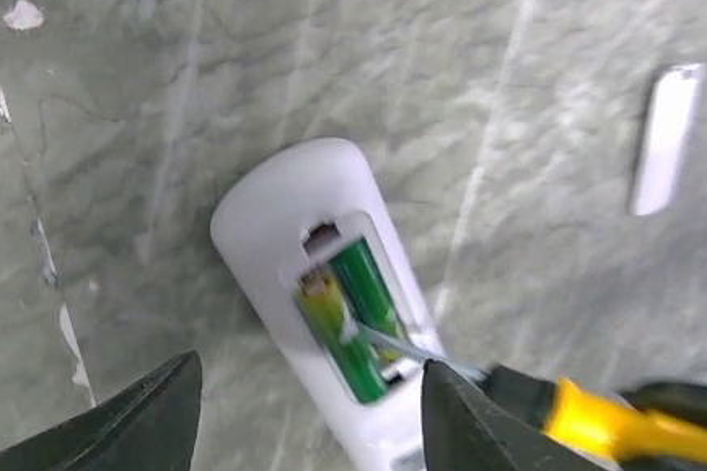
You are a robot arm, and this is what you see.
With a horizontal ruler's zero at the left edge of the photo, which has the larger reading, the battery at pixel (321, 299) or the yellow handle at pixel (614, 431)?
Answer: The yellow handle
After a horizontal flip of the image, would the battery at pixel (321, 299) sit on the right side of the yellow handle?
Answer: Yes
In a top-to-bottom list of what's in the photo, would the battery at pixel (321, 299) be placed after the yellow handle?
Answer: No
